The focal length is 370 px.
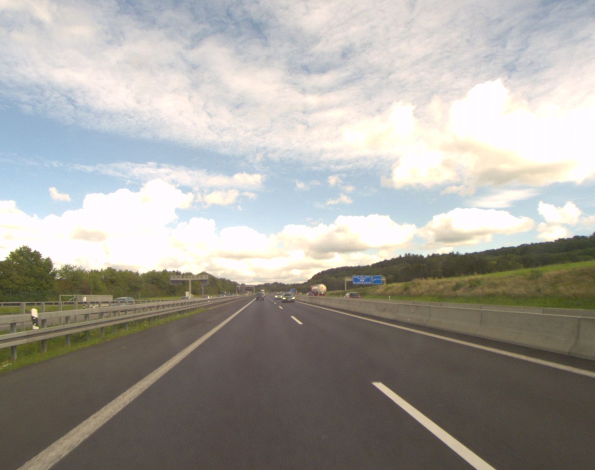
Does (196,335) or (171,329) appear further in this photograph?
(171,329)

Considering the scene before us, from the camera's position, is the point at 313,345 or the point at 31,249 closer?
the point at 313,345

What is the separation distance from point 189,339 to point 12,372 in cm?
614

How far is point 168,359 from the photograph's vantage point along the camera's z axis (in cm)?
915

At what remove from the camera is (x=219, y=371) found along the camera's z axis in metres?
7.58

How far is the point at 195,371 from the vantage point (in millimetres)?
7594

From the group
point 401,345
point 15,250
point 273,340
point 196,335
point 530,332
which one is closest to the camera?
point 530,332

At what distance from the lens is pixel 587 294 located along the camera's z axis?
106ft

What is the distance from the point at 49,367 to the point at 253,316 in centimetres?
1688

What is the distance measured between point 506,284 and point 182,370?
44.8m

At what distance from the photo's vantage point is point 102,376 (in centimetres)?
720

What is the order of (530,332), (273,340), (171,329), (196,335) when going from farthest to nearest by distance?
(171,329), (196,335), (273,340), (530,332)

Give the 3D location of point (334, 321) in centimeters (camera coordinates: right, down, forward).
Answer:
(187, 463, 1974)

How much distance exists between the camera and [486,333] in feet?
36.6

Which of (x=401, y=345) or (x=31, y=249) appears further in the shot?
(x=31, y=249)

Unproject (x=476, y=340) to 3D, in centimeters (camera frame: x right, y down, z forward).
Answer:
(524, 318, 1128)

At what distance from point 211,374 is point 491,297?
143 feet

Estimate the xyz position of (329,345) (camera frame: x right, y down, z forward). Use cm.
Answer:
(93, 334, 1107)

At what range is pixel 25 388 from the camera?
247 inches

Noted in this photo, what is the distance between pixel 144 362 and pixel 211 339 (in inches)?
185

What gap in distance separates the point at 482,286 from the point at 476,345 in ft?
137

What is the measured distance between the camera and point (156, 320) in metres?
21.3

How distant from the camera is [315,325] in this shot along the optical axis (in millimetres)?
17847
